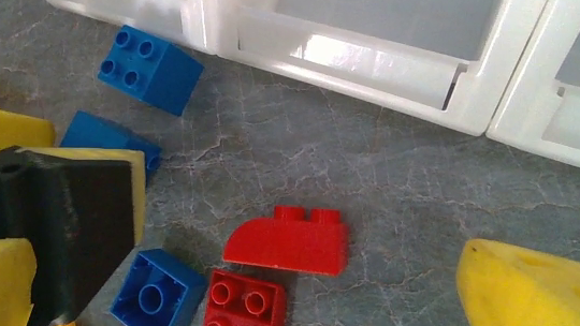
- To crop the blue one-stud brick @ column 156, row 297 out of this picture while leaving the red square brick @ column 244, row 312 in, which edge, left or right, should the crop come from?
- left
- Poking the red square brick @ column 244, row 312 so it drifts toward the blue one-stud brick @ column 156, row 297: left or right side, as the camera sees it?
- right
